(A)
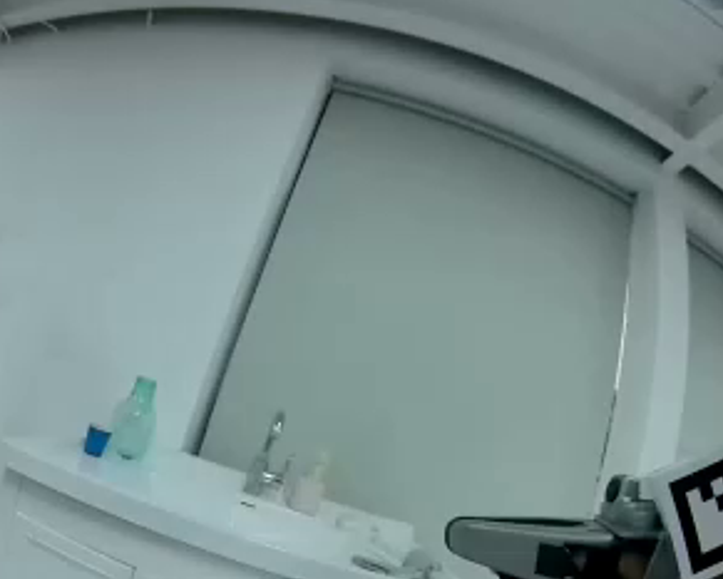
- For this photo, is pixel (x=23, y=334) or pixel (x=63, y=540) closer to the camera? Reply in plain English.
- That would be pixel (x=63, y=540).
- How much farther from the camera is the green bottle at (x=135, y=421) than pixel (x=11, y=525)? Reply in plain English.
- Close to 42 cm.
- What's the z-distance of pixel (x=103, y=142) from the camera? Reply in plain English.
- Maybe 138 cm.
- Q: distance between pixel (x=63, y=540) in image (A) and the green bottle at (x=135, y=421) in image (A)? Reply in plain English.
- Close to 42 cm.
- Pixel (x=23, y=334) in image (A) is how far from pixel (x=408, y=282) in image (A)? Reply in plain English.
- Best guess: 147 cm.
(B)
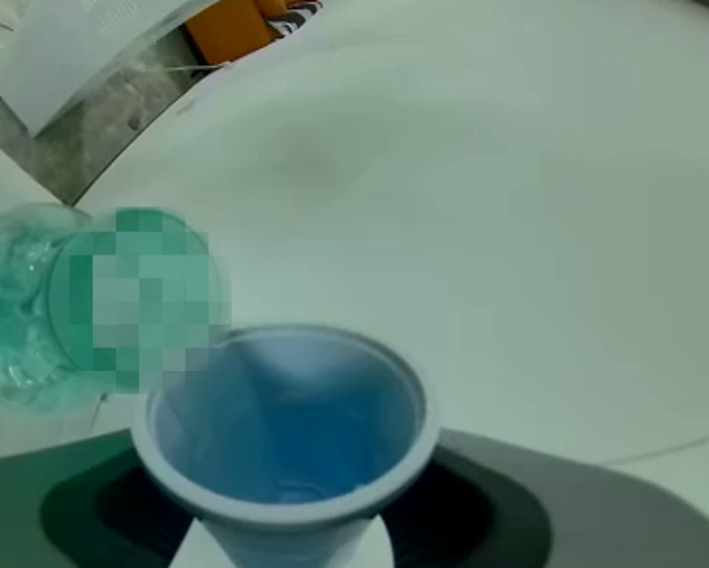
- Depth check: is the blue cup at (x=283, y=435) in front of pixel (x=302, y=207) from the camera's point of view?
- Yep
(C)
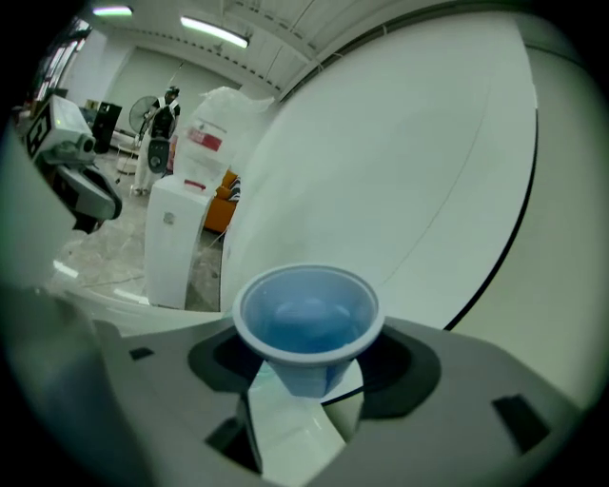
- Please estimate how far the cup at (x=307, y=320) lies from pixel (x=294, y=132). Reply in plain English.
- That's roughly 104 cm.
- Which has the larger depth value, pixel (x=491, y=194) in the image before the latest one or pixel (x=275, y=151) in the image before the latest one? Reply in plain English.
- Pixel (x=275, y=151) in the image before the latest one is the farther one.
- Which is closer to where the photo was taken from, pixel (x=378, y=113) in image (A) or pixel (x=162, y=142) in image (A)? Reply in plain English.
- Looks like pixel (x=162, y=142) in image (A).
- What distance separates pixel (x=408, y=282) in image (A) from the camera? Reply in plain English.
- 148 cm or so.
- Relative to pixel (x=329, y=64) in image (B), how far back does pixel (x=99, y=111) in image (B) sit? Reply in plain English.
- Close to 20 cm.
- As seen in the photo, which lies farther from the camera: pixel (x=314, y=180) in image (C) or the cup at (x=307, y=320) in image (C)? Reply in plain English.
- Pixel (x=314, y=180) in image (C), by depth.
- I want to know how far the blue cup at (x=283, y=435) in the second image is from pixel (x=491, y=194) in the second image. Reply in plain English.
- About 22 cm.
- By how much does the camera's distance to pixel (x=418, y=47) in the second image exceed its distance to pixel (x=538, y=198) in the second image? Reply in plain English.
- The gap is 31 cm.
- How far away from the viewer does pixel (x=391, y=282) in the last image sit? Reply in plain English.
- 18 cm, roughly.
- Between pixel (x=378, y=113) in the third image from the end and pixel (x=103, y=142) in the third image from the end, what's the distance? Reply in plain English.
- I get 122 cm.
